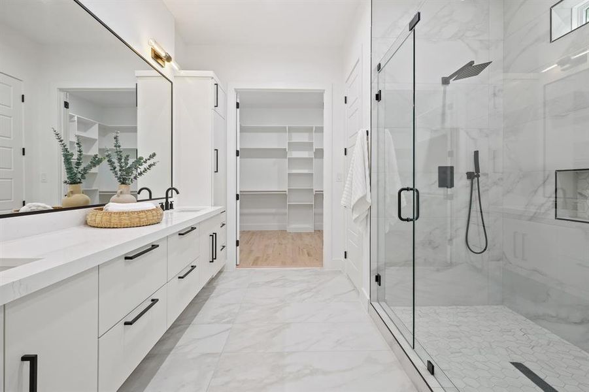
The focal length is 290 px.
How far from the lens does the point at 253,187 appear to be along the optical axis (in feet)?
21.6

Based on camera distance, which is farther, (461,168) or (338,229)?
(338,229)

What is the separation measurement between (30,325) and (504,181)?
168 centimetres

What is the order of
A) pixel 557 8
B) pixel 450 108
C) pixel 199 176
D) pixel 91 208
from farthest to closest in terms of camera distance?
pixel 199 176 → pixel 91 208 → pixel 450 108 → pixel 557 8

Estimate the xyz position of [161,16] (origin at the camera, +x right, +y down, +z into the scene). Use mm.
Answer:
(-1284, -1737, 2824)

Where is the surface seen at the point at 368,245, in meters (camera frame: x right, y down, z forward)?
(0.64, 0.43, 2.53)

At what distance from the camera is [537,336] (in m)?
1.10

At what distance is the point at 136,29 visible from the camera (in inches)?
93.7

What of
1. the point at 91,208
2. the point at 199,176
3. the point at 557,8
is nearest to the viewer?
the point at 557,8

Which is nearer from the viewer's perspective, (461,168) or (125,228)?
(461,168)

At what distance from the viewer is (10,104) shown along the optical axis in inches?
49.5

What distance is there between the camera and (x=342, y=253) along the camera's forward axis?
3.69 meters

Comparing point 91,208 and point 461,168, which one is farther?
point 91,208

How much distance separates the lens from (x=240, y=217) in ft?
21.9

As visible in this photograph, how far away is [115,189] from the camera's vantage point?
2.04 m

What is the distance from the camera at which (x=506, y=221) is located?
121 centimetres

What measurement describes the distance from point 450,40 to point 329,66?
2433 millimetres

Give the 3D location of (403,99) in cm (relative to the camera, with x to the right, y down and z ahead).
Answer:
(72, -64, 193)

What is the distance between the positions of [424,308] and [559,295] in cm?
65

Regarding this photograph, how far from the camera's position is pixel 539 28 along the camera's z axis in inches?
43.4

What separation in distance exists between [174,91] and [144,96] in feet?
2.60

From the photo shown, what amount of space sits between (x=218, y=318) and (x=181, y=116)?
2159 millimetres

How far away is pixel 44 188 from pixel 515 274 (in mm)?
2199
